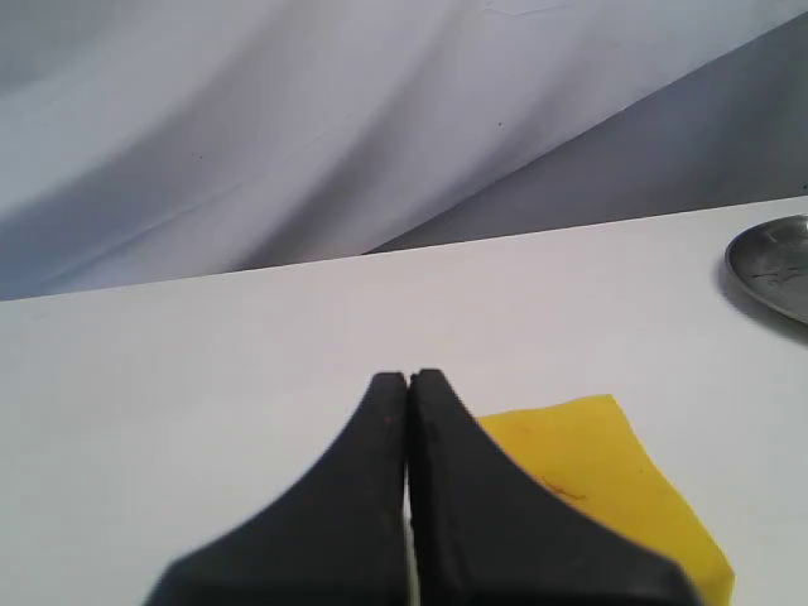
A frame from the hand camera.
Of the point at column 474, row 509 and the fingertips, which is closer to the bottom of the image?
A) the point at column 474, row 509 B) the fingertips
A
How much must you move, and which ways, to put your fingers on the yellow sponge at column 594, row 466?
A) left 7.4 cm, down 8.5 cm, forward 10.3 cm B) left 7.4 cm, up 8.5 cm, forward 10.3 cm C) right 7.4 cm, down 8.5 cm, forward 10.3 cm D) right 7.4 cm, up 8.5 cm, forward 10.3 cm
C
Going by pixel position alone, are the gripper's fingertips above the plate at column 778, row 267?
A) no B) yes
A
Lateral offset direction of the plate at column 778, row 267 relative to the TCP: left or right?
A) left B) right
B
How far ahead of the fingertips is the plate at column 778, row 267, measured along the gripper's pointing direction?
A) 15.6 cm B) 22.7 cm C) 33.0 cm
C
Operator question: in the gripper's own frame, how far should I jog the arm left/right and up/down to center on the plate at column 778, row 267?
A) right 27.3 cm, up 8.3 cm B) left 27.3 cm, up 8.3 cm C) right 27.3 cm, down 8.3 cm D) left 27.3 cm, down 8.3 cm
C
